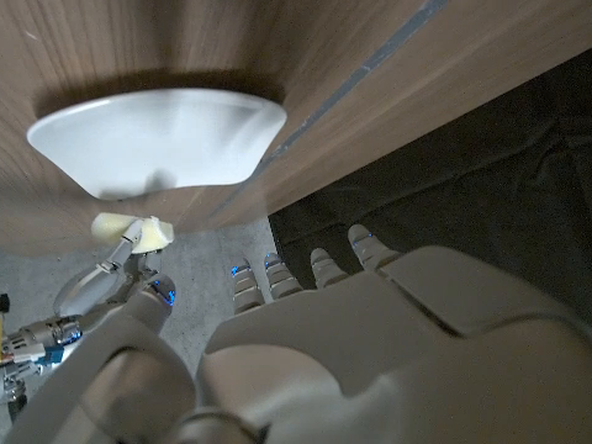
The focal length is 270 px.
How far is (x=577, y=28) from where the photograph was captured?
26.2cm

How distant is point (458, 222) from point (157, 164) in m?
0.444

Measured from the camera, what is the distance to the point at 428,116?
0.340 m

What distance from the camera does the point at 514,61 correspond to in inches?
11.00

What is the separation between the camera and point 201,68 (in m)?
0.163

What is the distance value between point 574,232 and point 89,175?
0.508 meters

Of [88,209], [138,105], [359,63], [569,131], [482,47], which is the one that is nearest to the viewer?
[138,105]

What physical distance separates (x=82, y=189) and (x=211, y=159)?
144mm

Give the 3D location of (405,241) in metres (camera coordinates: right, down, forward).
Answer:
(0.197, 0.033, 0.549)

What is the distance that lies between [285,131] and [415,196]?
1.112 feet

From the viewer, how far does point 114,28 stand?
123mm

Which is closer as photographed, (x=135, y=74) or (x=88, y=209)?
(x=135, y=74)

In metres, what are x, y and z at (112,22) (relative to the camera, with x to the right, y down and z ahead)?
(-0.087, -0.087, 0.120)

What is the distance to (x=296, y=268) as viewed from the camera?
0.863m

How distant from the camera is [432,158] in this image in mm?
494

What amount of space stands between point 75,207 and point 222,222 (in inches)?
11.52

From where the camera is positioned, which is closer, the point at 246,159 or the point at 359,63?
the point at 359,63

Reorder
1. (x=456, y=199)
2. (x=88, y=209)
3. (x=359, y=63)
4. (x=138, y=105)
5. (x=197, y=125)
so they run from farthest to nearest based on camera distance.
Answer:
1. (x=456, y=199)
2. (x=88, y=209)
3. (x=359, y=63)
4. (x=197, y=125)
5. (x=138, y=105)

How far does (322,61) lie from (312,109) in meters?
0.054

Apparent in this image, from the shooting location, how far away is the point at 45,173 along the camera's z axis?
0.207m

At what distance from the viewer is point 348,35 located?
18.1 cm

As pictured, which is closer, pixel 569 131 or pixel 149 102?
pixel 149 102

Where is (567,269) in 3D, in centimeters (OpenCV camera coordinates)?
(31.2, 5.2, 37.5)
